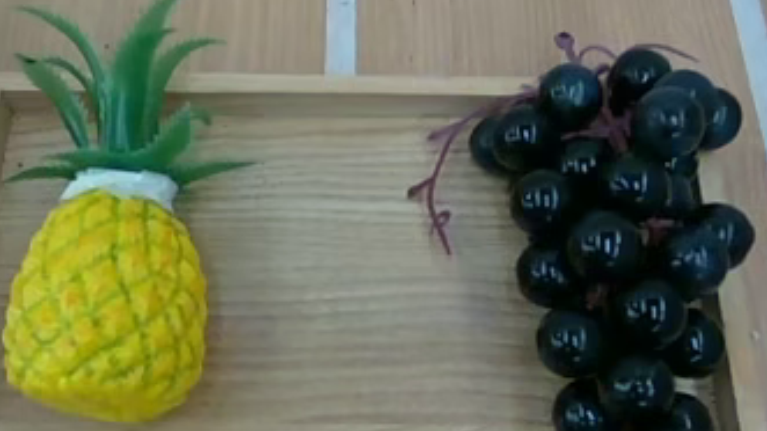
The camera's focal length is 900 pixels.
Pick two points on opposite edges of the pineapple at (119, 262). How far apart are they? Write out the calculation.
Actual size ≈ 11.8 cm
Edge pixels: (109, 419), (136, 24)
Apparent size = √((136 - 109)² + (419 - 24)²) = 396 px
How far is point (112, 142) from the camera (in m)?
0.274
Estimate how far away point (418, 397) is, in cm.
28.8
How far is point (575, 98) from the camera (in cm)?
28.8
